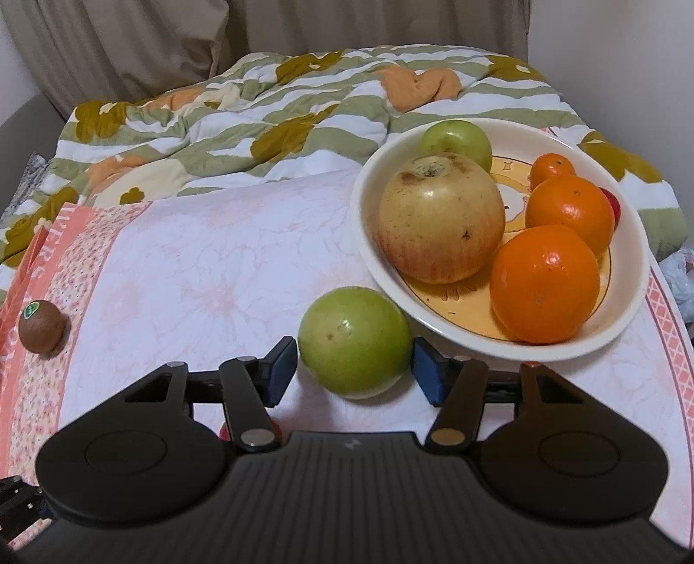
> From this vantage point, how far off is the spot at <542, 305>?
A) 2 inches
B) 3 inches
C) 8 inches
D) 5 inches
D) 5 inches
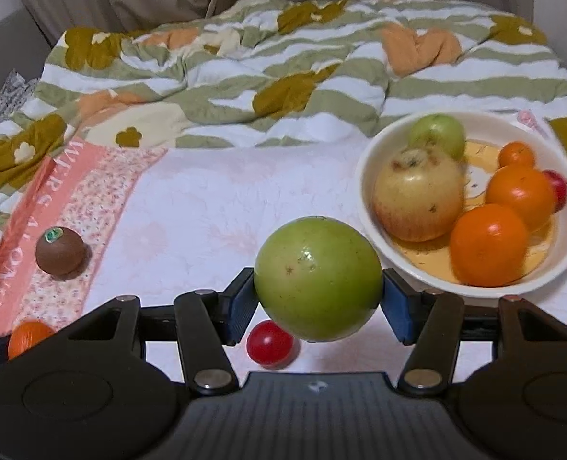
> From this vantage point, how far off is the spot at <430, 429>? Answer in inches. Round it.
2 inches
